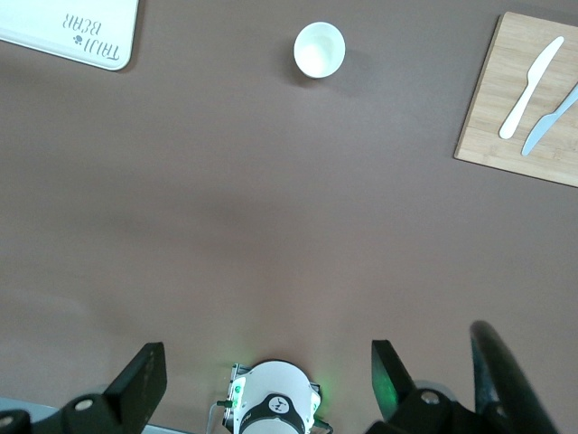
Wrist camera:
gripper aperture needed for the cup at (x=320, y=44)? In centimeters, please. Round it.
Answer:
Maybe 8 cm.
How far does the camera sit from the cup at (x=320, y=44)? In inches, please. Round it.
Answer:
Roughly 21 in from the viewpoint.
